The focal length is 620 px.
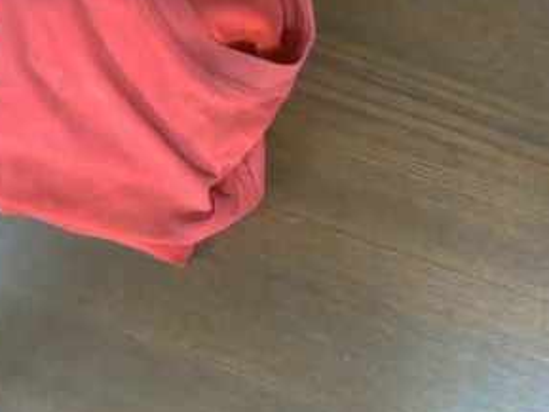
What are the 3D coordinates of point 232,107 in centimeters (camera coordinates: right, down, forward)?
(-2.2, -5.1, 32.3)

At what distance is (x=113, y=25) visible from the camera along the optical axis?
1.032ft

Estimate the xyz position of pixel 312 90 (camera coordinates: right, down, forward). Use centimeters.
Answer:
(2.2, -6.9, 37.1)

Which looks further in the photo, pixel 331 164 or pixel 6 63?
pixel 331 164

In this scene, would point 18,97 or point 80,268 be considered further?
point 80,268

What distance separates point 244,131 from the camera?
331 millimetres

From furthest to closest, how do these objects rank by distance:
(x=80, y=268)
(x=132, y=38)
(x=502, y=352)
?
(x=80, y=268), (x=502, y=352), (x=132, y=38)

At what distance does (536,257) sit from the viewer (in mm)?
358

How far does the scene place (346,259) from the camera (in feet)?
1.212

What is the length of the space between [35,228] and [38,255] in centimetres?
1.7

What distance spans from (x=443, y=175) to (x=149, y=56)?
0.179m

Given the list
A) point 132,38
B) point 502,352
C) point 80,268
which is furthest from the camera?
point 80,268

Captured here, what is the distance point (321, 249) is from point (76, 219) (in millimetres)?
144

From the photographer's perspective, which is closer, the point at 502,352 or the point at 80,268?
the point at 502,352

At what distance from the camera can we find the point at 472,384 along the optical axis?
362mm

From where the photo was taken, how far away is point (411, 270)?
366 millimetres

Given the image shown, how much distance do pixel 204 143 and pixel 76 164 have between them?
0.074 meters

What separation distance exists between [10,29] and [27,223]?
124 mm

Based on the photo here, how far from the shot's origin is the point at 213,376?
1.243 ft

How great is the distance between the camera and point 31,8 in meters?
0.320

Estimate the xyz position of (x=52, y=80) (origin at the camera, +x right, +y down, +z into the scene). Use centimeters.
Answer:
(-11.8, -6.6, 32.8)

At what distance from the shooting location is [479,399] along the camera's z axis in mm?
362

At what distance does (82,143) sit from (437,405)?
0.840 feet
